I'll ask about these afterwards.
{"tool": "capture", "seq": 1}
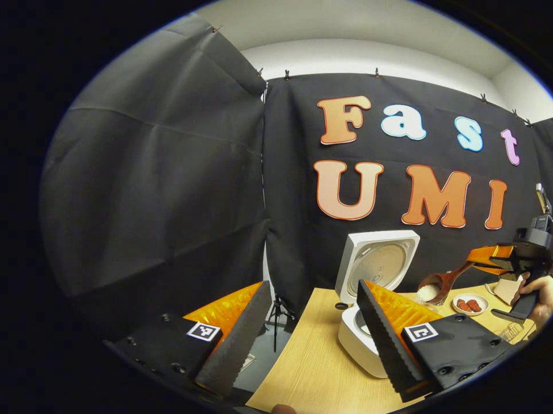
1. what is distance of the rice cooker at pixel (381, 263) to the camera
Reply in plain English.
I'd say 40.3 cm.
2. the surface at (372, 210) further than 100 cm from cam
No
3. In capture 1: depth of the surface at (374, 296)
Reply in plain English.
Roughly 10.2 cm.
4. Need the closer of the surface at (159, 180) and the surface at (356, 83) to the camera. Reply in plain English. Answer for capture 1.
The nearer one is the surface at (159, 180).
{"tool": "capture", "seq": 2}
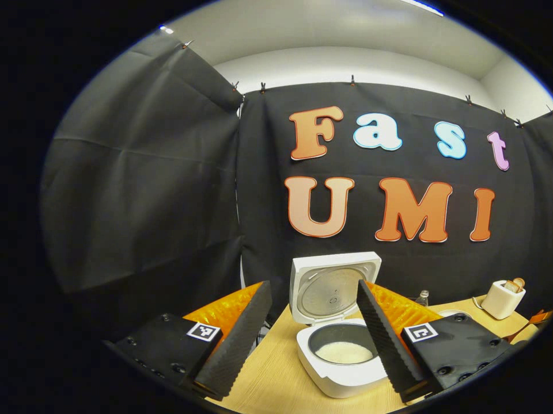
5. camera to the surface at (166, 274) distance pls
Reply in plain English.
54.4 cm from the camera.
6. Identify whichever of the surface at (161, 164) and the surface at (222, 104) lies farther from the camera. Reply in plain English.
My answer is the surface at (222, 104).
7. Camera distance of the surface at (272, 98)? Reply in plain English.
Depth: 101.0 cm.
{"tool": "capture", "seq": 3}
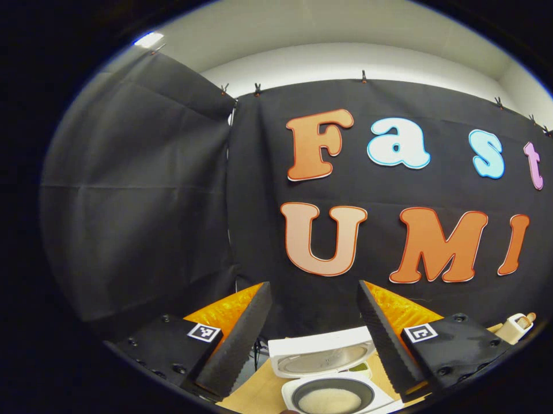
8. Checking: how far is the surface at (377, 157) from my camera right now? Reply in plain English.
It's about 56.1 cm away.
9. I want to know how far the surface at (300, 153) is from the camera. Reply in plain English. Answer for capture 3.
It's about 72.9 cm away.
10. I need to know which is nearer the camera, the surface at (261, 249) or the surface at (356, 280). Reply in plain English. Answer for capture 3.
Going with the surface at (356, 280).
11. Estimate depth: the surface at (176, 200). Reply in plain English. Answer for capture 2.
It's about 64.0 cm away.
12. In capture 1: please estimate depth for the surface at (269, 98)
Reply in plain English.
About 99.7 cm.
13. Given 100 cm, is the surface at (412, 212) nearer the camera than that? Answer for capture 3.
Yes
